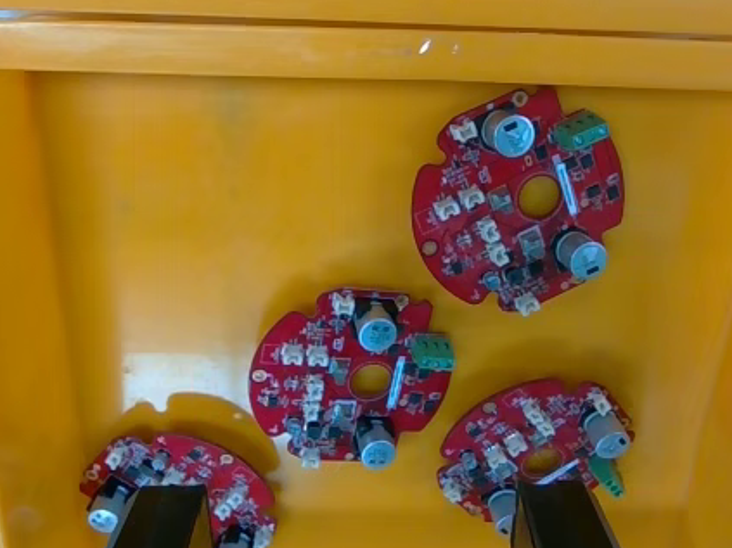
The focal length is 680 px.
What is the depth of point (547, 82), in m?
0.21
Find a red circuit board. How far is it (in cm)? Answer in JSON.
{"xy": [535, 433], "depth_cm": 30.7}
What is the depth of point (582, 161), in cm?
27.6
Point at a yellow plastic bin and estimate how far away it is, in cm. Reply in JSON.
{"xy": [211, 64], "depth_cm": 20.1}
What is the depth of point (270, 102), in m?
0.27
